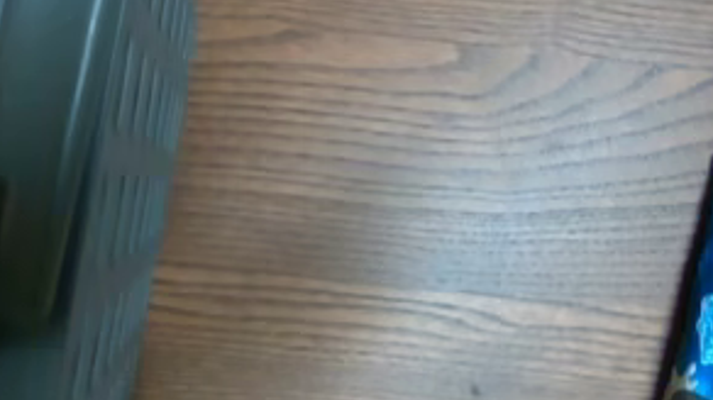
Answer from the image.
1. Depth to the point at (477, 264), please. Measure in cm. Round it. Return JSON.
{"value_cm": 39}
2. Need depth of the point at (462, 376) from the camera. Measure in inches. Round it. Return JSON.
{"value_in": 15}
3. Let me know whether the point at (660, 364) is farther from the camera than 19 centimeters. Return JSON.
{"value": true}
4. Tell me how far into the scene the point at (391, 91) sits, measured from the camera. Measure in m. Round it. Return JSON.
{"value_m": 0.39}
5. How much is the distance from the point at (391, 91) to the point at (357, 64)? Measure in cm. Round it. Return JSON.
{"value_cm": 2}
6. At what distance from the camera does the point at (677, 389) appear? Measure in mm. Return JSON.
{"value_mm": 376}
